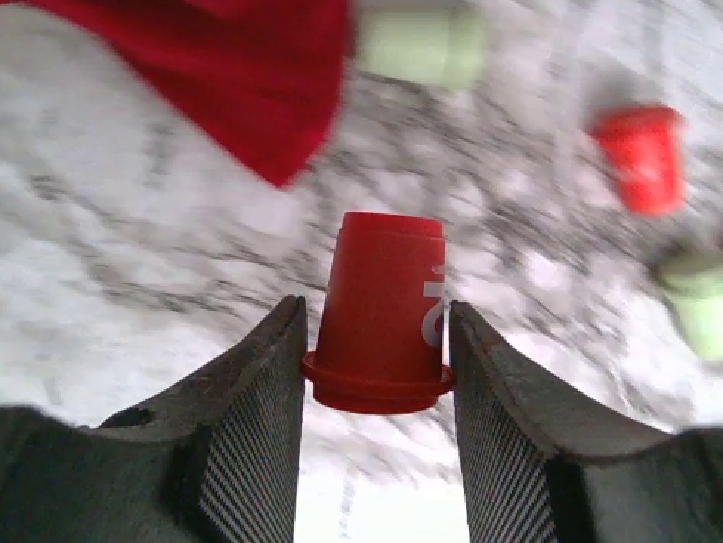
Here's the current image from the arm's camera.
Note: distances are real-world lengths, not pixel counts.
dist the point at (401,502) to the point at (340,193): 12.9 centimetres.
the point at (401,502) observed depth: 24.2 centimetres.
more remote of the point at (667,265) and the point at (351,378): The point at (667,265).
camera-to-point at (494,9) distance: 24.6 centimetres.
the point at (99,404) camera depth: 21.1 centimetres.
est. distance the point at (351,378) to the point at (667,265): 20.1 centimetres.
the point at (451,386) depth estimate: 13.7 centimetres.
